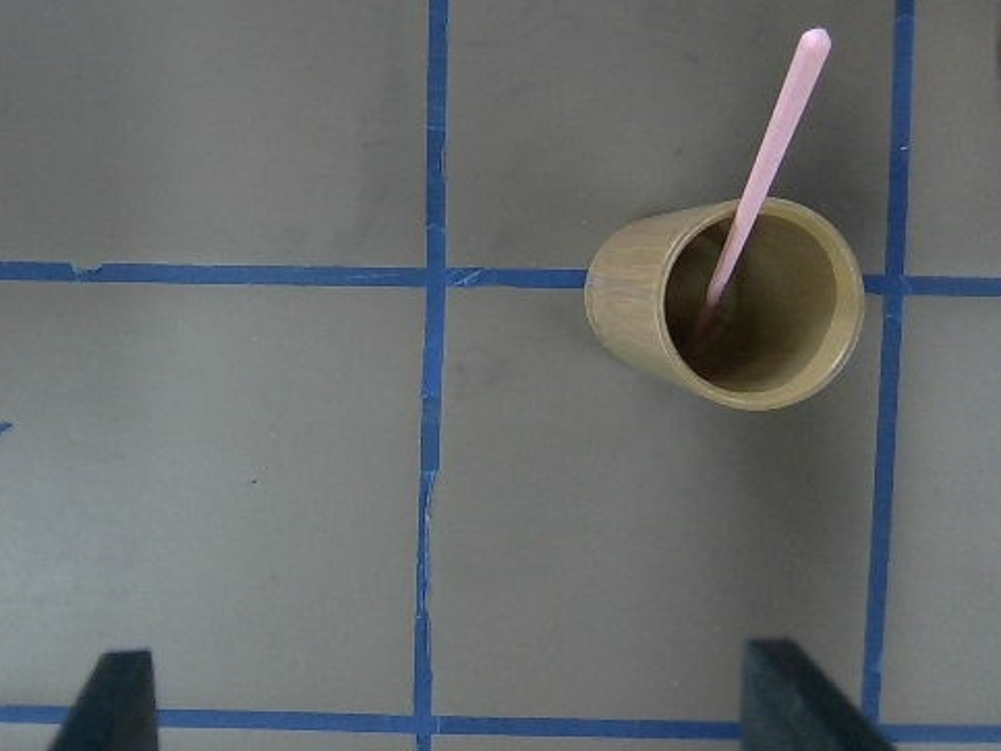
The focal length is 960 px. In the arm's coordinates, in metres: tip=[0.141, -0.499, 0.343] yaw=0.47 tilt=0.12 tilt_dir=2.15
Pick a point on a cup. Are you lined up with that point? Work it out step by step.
Cup: at (784, 328)
Going straight down, the gripper lands at: (406, 431)
Offset right in the picture ≈ 0.166 m
Offset up in the picture ≈ 0.051 m
Picture right, in the arm's axes = (cos(yaw), sin(yaw)) = (cos(0.47), sin(0.47)) = (0.892, 0.453)
Picture up, in the arm's axes = (-sin(yaw), cos(yaw)) = (-0.453, 0.892)
Move = offset right × picture right + offset up × picture up = 0.166 × (0.892, 0.453) + 0.051 × (-0.453, 0.892) = (0.125, 0.121) m
Target = tip + move = (0.141, -0.499) + (0.125, 0.121) = (0.266, -0.378) m
Distance to move = √(0.125² + 0.121²) = 0.174 m
Lined up (within 0.02 m)? 0.174 ≥ 0.02, so no
